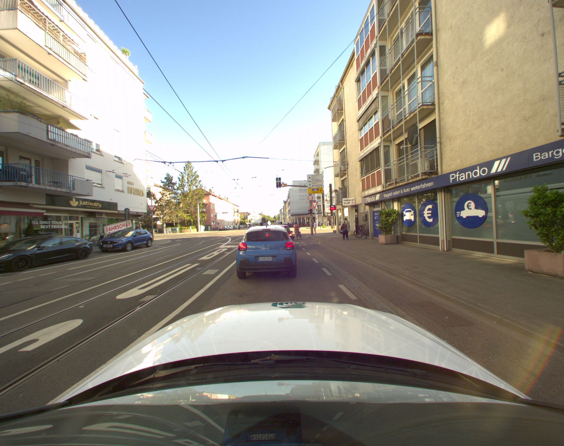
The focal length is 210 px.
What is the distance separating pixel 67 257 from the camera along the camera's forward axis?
11.1 m

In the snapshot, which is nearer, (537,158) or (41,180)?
(537,158)

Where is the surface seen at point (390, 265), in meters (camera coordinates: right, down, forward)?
(3.27, 1.33, 6.58)

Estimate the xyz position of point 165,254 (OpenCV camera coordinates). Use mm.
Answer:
(-6654, 1791, 11671)

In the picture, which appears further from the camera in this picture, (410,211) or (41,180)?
(41,180)

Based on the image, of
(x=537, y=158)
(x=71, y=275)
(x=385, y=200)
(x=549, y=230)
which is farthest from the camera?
(x=385, y=200)

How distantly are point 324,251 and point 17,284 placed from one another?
1108 centimetres

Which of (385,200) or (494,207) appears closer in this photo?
(494,207)

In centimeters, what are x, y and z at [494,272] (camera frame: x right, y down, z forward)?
(497, 119, 503)

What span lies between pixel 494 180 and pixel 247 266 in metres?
9.17

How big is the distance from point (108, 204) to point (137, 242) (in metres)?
5.88

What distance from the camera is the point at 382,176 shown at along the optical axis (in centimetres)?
1168

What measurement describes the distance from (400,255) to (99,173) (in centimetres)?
2313

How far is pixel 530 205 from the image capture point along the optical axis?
4817 millimetres

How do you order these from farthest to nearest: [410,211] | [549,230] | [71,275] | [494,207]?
[410,211], [71,275], [494,207], [549,230]

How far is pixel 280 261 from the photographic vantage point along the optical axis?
5.59 m

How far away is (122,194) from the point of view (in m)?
20.4

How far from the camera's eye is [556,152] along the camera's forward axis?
453cm

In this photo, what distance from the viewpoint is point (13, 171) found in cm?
1115

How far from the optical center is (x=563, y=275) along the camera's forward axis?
4285 millimetres

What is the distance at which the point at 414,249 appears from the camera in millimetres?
8982

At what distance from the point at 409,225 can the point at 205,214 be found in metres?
67.5

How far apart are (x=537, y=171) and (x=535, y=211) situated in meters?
3.01
